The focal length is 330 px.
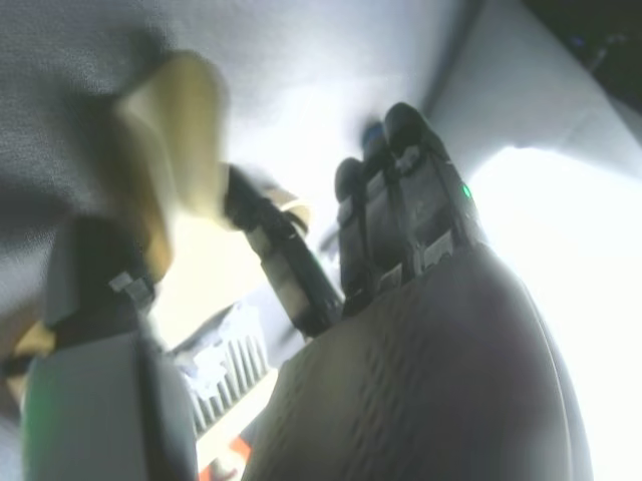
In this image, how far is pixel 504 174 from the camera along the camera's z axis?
0.365m

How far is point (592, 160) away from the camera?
0.309 meters

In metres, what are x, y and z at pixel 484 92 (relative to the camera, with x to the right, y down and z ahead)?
(0.148, -0.172, 0.346)

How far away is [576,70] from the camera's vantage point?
29.6cm

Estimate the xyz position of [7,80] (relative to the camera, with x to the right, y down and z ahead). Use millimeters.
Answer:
(-90, -47, 85)

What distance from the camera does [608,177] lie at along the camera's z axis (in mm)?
308

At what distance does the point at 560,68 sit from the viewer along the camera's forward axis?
30.1cm

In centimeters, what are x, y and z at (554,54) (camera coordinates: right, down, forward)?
(19.5, -18.6, 30.1)

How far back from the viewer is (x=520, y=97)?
32.8 centimetres

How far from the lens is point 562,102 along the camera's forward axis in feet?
1.009

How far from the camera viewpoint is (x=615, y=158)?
0.977 feet

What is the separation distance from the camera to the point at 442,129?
1.275ft
